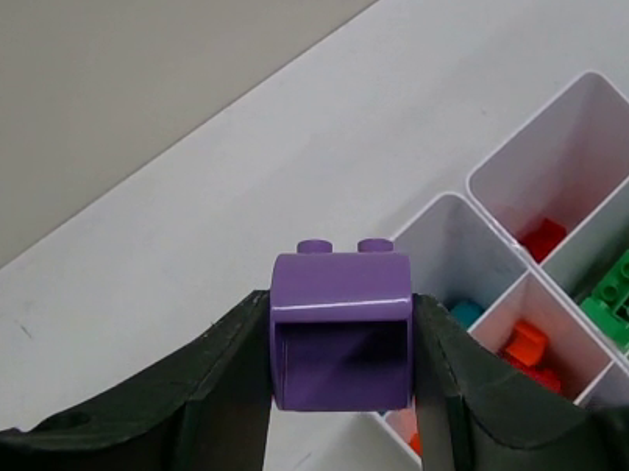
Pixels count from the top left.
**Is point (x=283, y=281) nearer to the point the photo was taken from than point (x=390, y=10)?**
yes

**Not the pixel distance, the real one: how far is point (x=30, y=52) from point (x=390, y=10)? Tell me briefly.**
Taking depth into account, point (x=30, y=52) and point (x=390, y=10) are 29.3 centimeters apart.

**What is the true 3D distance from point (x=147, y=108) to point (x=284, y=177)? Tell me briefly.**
The distance of point (x=147, y=108) from point (x=284, y=177) is about 11.4 centimeters.

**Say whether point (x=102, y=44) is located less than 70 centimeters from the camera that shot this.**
yes

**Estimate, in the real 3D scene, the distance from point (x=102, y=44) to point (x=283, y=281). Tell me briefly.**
Point (x=102, y=44) and point (x=283, y=281) sit about 33.8 centimeters from each other.

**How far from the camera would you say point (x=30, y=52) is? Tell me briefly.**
Point (x=30, y=52) appears at a camera distance of 39.0 centimeters.

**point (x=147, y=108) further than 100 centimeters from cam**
no

